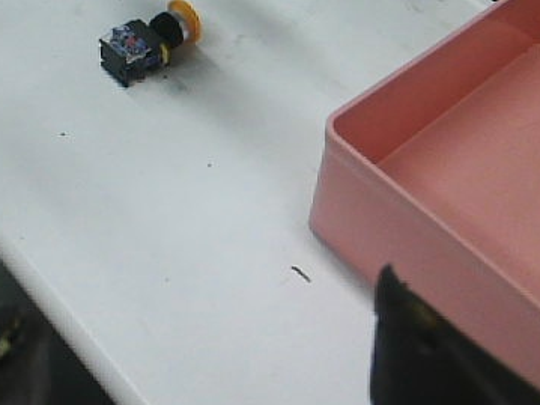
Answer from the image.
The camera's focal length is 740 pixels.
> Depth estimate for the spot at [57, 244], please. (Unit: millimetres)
468 mm
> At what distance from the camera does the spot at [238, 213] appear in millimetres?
509 mm
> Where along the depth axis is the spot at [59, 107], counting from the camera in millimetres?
530 mm
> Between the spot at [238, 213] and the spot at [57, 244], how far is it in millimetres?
123 mm
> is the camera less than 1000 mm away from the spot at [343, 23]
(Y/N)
Y
